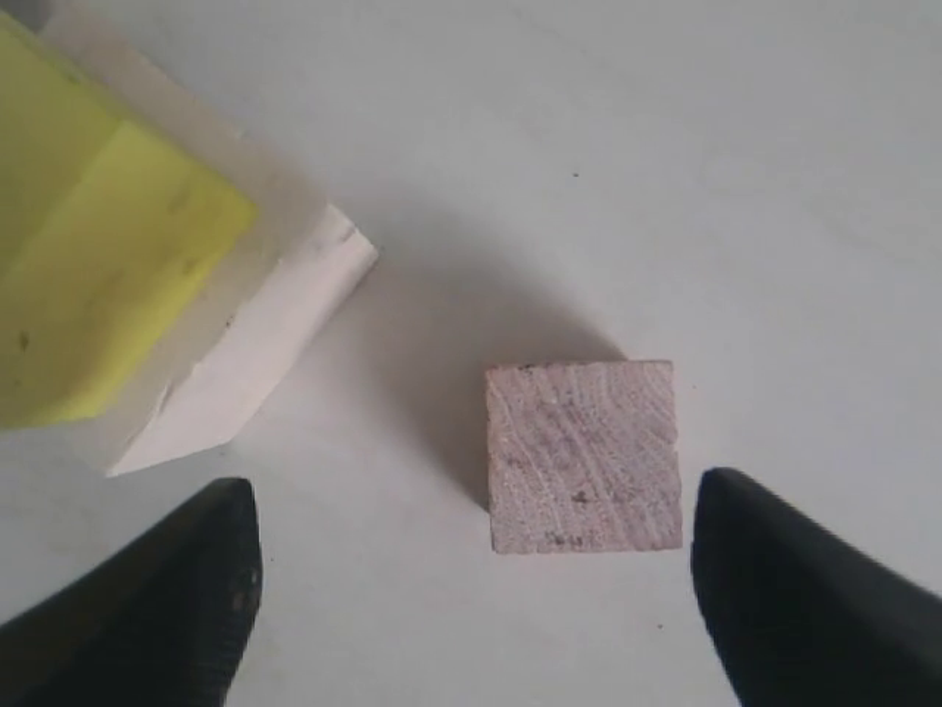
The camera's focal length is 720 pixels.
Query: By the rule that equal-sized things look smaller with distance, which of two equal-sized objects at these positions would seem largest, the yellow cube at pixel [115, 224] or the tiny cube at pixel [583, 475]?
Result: The yellow cube
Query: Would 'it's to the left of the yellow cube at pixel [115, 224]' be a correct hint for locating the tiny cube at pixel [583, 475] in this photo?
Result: No
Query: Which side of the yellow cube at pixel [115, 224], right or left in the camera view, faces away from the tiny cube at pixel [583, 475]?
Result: Left
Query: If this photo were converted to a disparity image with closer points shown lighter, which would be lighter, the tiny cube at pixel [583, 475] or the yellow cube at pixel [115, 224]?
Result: The yellow cube
